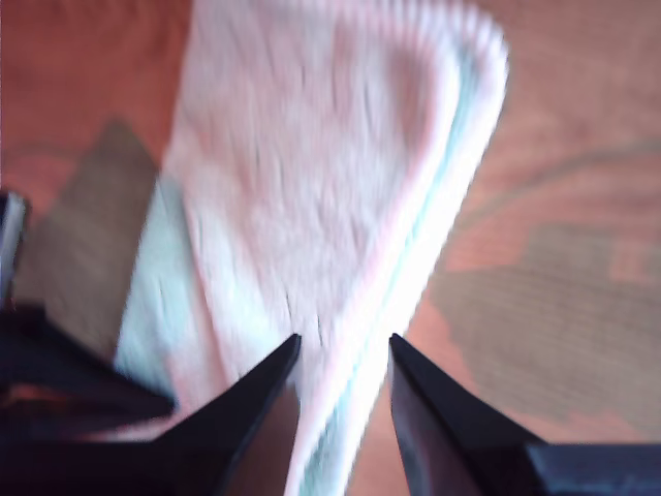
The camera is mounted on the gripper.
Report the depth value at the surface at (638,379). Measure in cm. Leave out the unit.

15.0

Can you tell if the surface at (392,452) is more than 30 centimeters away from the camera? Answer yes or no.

no

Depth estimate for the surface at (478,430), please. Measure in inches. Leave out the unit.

3.2

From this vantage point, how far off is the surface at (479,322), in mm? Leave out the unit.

172

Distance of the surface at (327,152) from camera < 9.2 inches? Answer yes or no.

yes

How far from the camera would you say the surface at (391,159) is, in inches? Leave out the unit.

6.7

